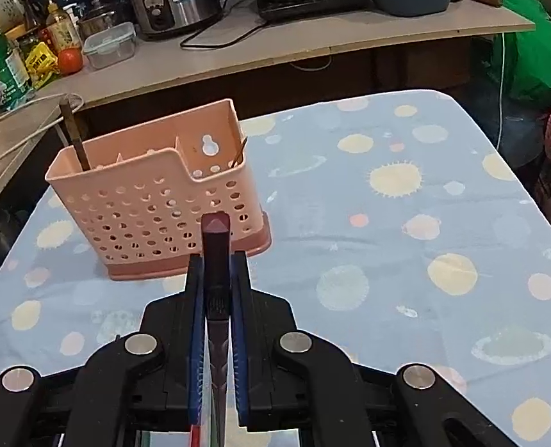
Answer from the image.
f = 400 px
Prompt: What's the distance to pixel <357, 7> from the camera position? Use a full sentence.
Response: The distance between the lens and pixel <357, 7> is 33 inches.

Prompt: depth of pixel <434, 52> relative to pixel <351, 47>, how much more
Use a full sentence.
Response: The offset in depth of pixel <434, 52> relative to pixel <351, 47> is 5 inches.

Prompt: In this picture, how far from the camera is pixel <286, 417>? Use a full sentence.
Response: Pixel <286, 417> lies at roughly 3 inches from the camera.

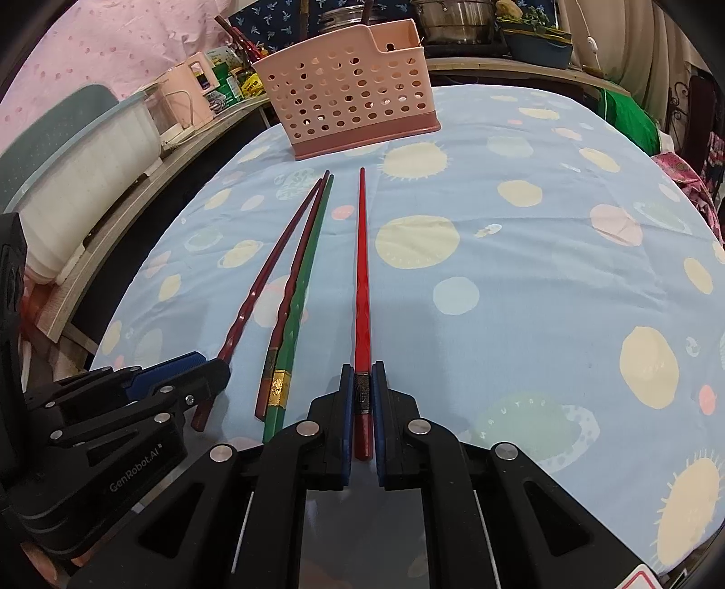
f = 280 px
Prompt: What's the distance to pixel <521, 386> from the camera position? Use a full sentence.
Response: The distance between the lens and pixel <521, 386> is 4 inches.

Prompt: In this picture, how far from the camera is pixel <442, 159>? Use a full sentence.
Response: Pixel <442, 159> lies at roughly 9 inches from the camera.

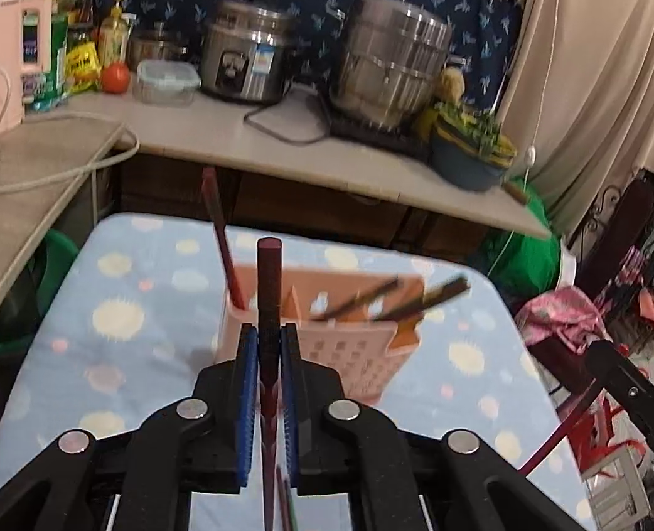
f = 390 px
Prompt: What's the distance to pixel <556, 327> from the camera position? Use a full sentence.
Response: The distance between the lens and pixel <556, 327> is 42 inches.

Prompt: In this picture, how far from the camera is pixel <552, 230>? Use a full sentence.
Response: Pixel <552, 230> lies at roughly 53 inches from the camera.

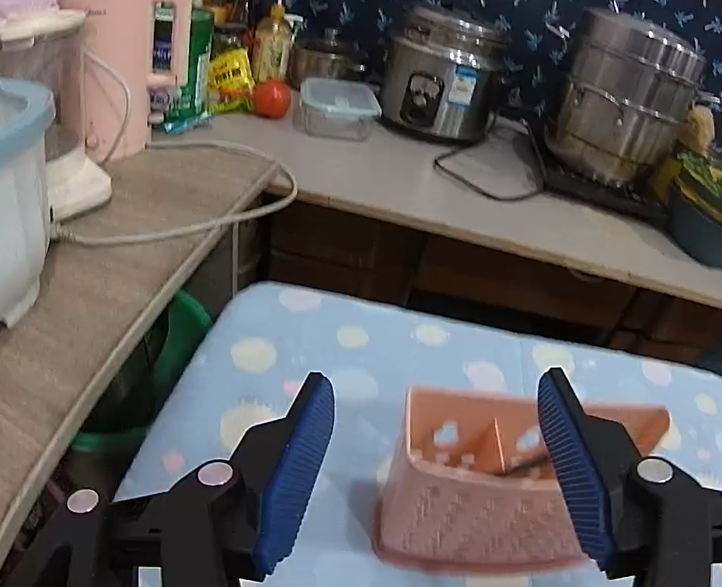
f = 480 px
Prompt: What's the distance to pixel <331, 123> from the camera position? Use a full sentence.
Response: The distance between the lens and pixel <331, 123> is 32 inches.

Prompt: In this picture, how far from the camera is pixel <343, 417>? Use a full sentence.
Response: Pixel <343, 417> lies at roughly 17 inches from the camera.

